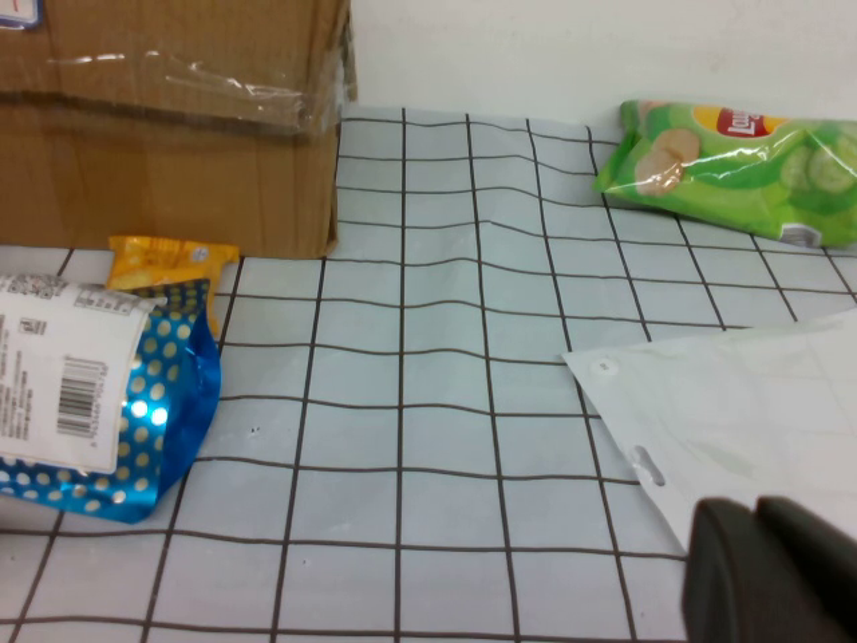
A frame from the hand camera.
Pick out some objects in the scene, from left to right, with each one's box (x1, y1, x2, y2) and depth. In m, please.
cardboard box: [0, 0, 347, 259], 0.411 m
blue polka dot bag: [0, 280, 221, 522], 0.345 m
orange snack packet: [106, 236, 240, 334], 0.435 m
white plastic bag: [565, 311, 857, 548], 0.432 m
green chip bag: [595, 100, 857, 246], 0.551 m

